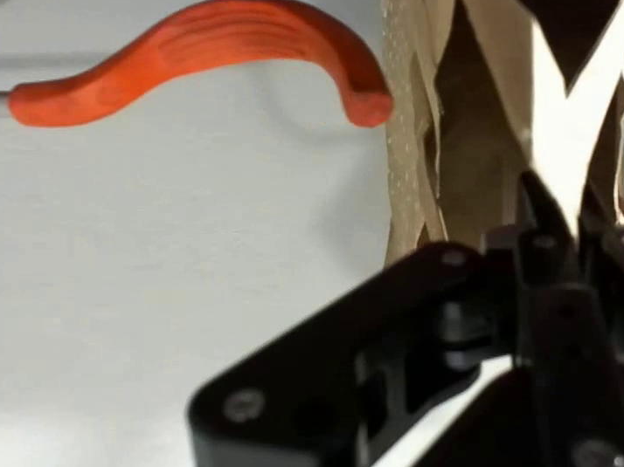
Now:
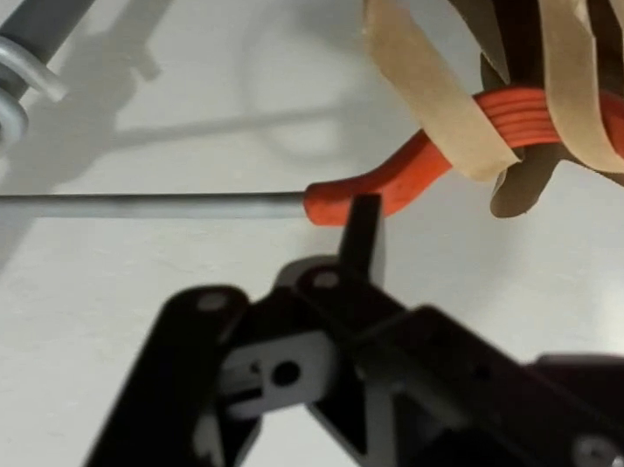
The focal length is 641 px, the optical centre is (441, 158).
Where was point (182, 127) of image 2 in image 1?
[28, 56]
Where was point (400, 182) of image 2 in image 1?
[105, 85]
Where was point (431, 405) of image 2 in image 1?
on the gripper
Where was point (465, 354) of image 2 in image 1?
on the gripper
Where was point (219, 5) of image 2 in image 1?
out of view
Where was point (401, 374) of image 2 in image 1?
on the gripper
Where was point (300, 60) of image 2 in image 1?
out of view
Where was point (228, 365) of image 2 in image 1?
on the gripper
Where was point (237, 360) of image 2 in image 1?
on the gripper
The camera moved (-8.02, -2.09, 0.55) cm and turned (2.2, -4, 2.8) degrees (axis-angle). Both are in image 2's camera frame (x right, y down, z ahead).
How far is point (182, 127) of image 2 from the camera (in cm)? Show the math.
In image 1: (28, 56)
Lens distortion: small
Without the rotation = (28, 56) rotated by (-2.2, 4, -2.8) degrees = (87, 103)
Shift in x = 87 − 182 = -95 px
Pixels from centre = 87 − 441 = -354 px
Depth = (focal length × move right − pixels from centre × move ahead) ÷ shift = (641 × (-8.02) − (-354) × 0.55) ÷ (-95) = (-5140.82 − (-194.7)) ÷ (-95) = -4946.12 ÷ (-95) = 52.1 cm
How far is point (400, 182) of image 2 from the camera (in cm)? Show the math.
In image 1: (105, 85)
Lens distortion: small
Without the rotation = (105, 85) rotated by (-2.2, 4, -2.8) degrees = (159, 127)
Shift in x = 159 − 400 = -241 px
Pixels from centre = 159 − 441 = -282 px
Depth = (focal length × move right − pixels from centre × move ahead) ÷ shift = (641 × (-8.02) − (-282) × 0.55) ÷ (-241) = (-5140.82 − (-155.1)) ÷ (-241) = -4985.72 ÷ (-241) = 20.7 cm
